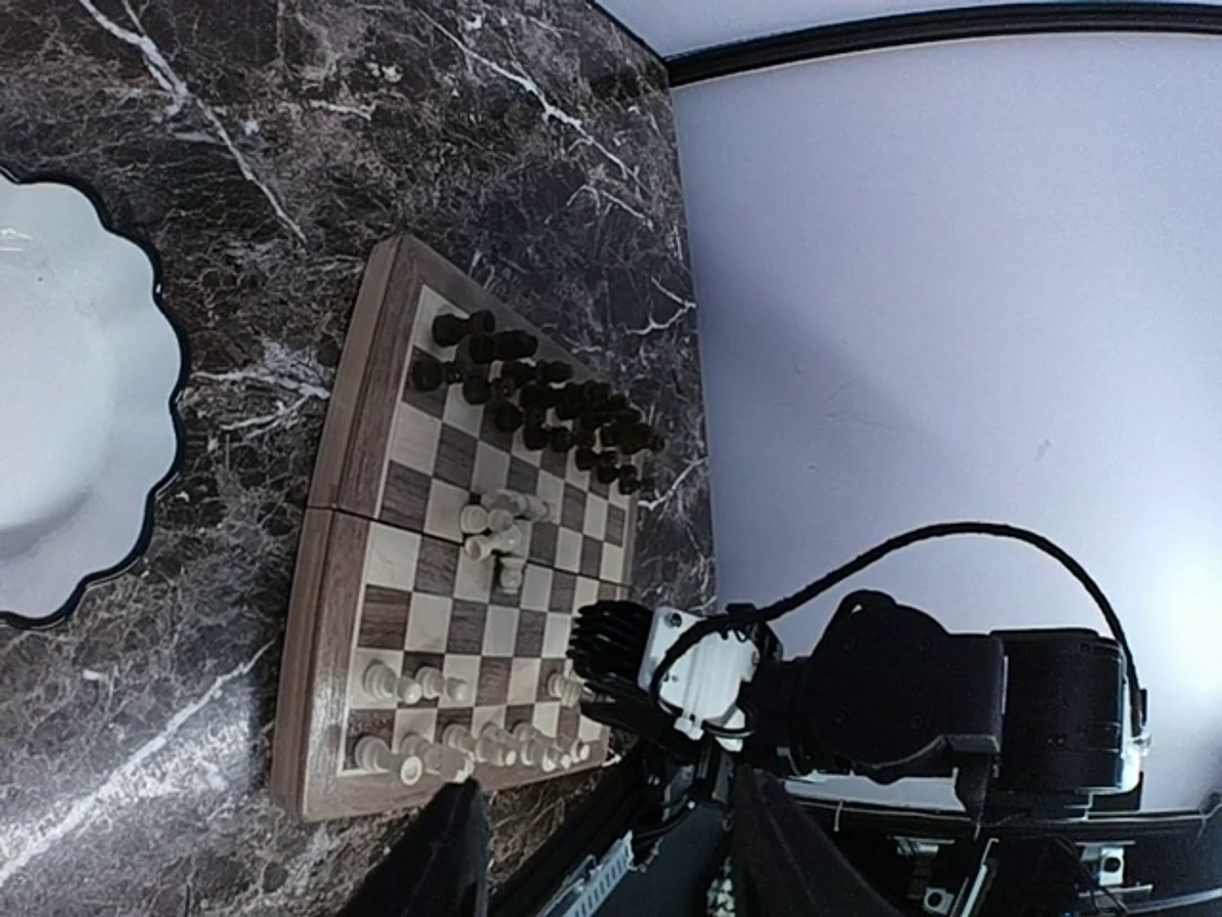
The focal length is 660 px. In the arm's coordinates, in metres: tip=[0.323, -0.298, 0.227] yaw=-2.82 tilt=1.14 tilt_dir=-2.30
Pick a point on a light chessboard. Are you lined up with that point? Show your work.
Light chessboard: at (388, 587)
Where the gripper would land, going straight down: (106, 626)
Gap right in the picture ≈ 0.130 m
Gap up in the picture ≈ 0.006 m
Picture right, in the arm's axes = (cos(yaw), sin(yaw)) = (cos(-2.82), sin(-2.82)) = (-0.949, -0.316)
Picture up, in the arm's axes = (-sin(yaw), cos(yaw)) = (0.316, -0.949)
Move = gap right × picture right + gap up × picture up = 0.130 × (-0.949, -0.316) + 0.006 × (0.316, -0.949) = (-0.121, -0.047) m
New position = tip + move = (0.323, -0.298) + (-0.121, -0.047) = (0.202, -0.345) m
Length of the move = √((-0.121)² + (-0.047)²) = 0.130 m
Lined up (within 0.02 m)? 0.130 ≥ 0.02, so no
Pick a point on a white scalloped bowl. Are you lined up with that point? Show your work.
White scalloped bowl: at (90, 348)
Where the gripper would land, going straight down: (106, 626)
Gap right in the picture ≈ -0.010 m
Gap up in the picture ≈ 0.102 m
Picture right, in the arm's axes = (cos(yaw), sin(yaw)) = (cos(-2.82), sin(-2.82)) = (-0.949, -0.316)
Picture up, in the arm's axes = (-sin(yaw), cos(yaw)) = (0.316, -0.949)
Move = gap right × picture right + gap up × picture up = -0.010 × (-0.949, -0.316) + 0.102 × (0.316, -0.949) = (0.042, -0.094) m
New position = tip + move = (0.323, -0.298) + (0.042, -0.094) = (0.365, -0.392) m
Length of the move = √(0.042² + (-0.094)²) = 0.103 m
Lined up (within 0.02 m)? 0.103 ≥ 0.02, so no
